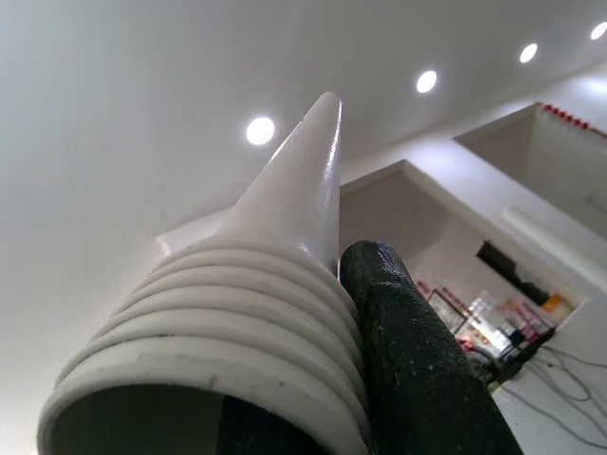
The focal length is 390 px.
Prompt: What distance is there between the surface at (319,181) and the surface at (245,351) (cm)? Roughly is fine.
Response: 5

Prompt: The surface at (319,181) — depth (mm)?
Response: 106

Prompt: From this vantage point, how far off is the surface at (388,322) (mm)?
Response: 66

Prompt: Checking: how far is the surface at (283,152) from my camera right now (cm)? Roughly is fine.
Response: 12

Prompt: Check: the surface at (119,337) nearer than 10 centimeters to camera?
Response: yes

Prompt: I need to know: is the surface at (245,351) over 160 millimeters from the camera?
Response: no

